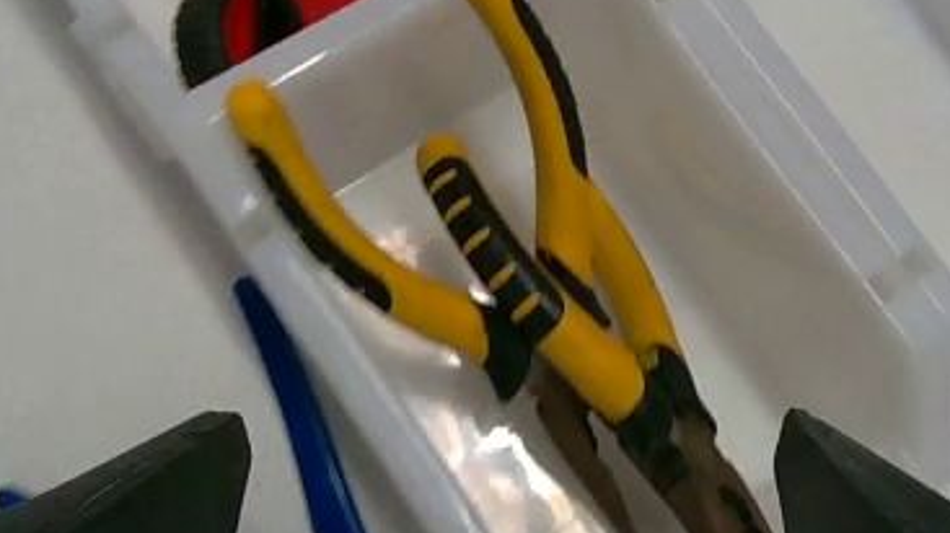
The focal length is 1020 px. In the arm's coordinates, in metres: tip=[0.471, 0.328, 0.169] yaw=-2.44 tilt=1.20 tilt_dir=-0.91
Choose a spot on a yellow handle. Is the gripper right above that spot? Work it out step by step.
Yellow handle: at (443, 314)
Spot straight below the gripper: (485, 505)
Offset right in the picture: about -0.010 m
Offset up in the picture: about 0.046 m
Picture right, in the arm's axes = (cos(yaw), sin(yaw)) = (cos(-2.44), sin(-2.44)) = (-0.764, -0.645)
Picture up, in the arm's axes = (-sin(yaw), cos(yaw)) = (0.645, -0.764)
Move = offset right * picture right + offset up * picture up = -0.010 * (-0.764, -0.645) + 0.046 * (0.645, -0.764) = (0.037, -0.029) m
New position = tip + move = (0.471, 0.328) + (0.037, -0.029) = (0.508, 0.299) m
Length of the move = sqrt(0.037^2 + (-0.029)^2) = 0.047 m
Lined up (within 0.02 m)? 0.047 >= 0.02, so no
